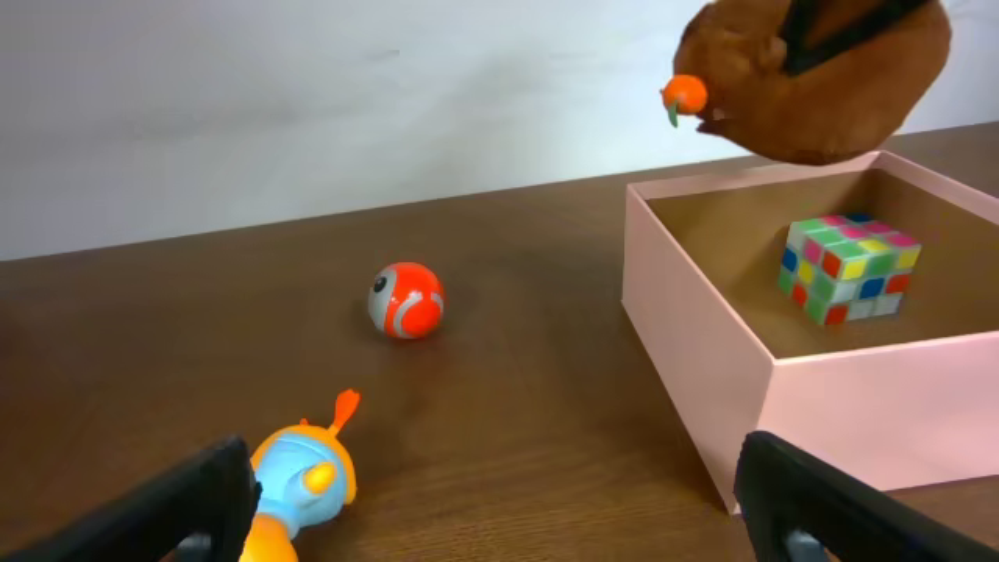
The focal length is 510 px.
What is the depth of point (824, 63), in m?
0.24
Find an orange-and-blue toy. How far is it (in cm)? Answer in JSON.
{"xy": [303, 465], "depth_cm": 24.8}
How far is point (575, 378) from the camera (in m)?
0.35
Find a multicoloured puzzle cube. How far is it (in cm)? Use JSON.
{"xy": [848, 263], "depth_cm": 33.0}
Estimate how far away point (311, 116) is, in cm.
55.9
